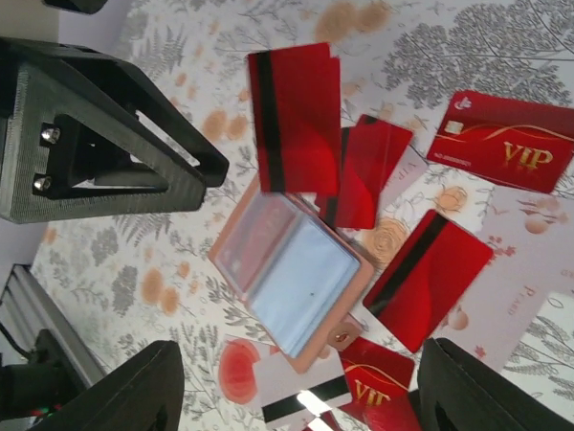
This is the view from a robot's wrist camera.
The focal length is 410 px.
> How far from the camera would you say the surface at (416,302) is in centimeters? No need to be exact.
28
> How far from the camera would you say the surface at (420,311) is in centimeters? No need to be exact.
27
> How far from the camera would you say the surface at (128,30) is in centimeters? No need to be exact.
68
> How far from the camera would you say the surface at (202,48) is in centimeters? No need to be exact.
53
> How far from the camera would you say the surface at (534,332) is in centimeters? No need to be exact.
23
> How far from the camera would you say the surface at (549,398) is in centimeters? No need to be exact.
22
